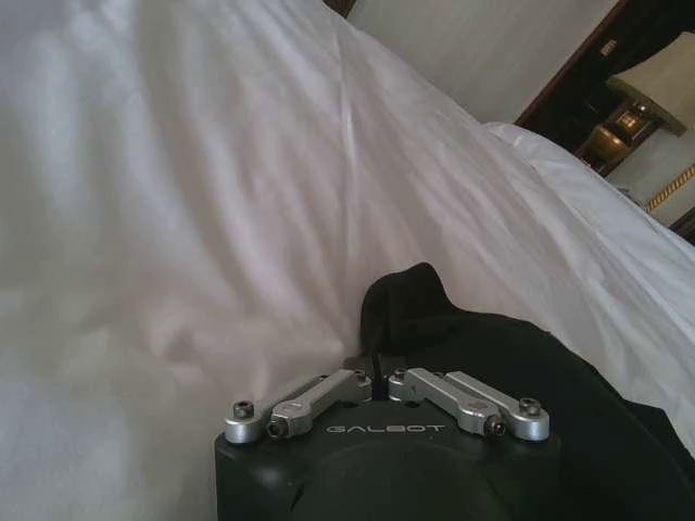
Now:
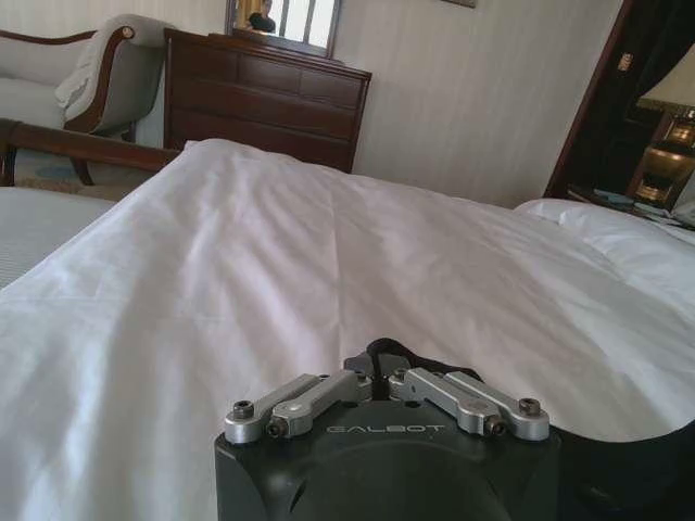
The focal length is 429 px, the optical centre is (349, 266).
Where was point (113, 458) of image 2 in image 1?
[149, 43]
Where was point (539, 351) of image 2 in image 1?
[490, 183]
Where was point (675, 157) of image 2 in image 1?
[616, 141]
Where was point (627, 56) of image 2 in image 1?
[612, 43]
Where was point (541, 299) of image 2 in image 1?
[494, 166]
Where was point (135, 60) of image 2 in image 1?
out of view
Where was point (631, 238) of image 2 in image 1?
[569, 168]
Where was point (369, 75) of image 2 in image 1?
out of view
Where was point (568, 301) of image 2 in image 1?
[514, 176]
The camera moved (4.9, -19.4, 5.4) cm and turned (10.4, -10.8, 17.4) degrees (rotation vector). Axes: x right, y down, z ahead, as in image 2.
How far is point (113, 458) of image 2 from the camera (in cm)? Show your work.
In image 1: (149, 43)
Lens distortion: small
Corrected for the turn = (149, 43) rotated by (-10.4, 10.8, -17.4) degrees = (210, 194)
Disparity in y = 194 − 458 = -264 px
Pixels from centre = 194 − 266 = -72 px
Depth = (focal length × move down − pixels from centre × move ahead) ÷ disparity = (429 × (-19.4) − (-72) × 5.4) ÷ (-264) = (-8322.6 − (-388.8)) ÷ (-264) = -7933.8 ÷ (-264) = 30.1 cm
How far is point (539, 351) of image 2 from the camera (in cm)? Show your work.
In image 1: (490, 183)
Lens distortion: small
Corrected for the turn = (490, 183) rotated by (-10.4, 10.8, -17.4) degrees = (558, 205)
Disparity in y = 205 − 351 = -146 px
Pixels from centre = 205 − 266 = -61 px
Depth = (focal length × move down − pixels from centre × move ahead) ÷ disparity = (429 × (-19.4) − (-61) × 5.4) ÷ (-146) = (-8322.6 − (-329.4)) ÷ (-146) = -7993.2 ÷ (-146) = 54.7 cm
